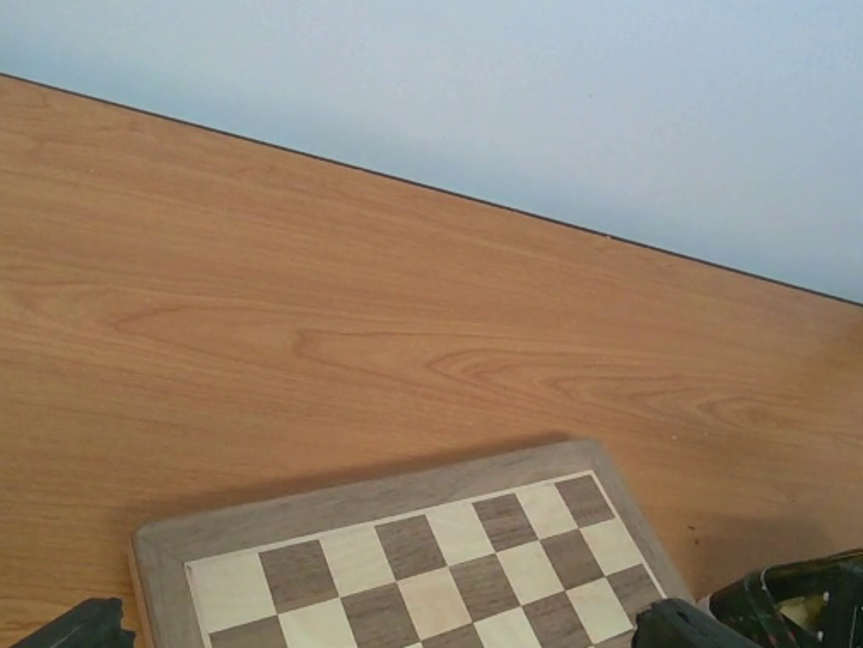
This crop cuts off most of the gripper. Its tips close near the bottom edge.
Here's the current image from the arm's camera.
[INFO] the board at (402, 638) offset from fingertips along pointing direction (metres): 0.161
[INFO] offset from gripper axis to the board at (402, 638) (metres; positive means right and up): (0.009, -0.156)
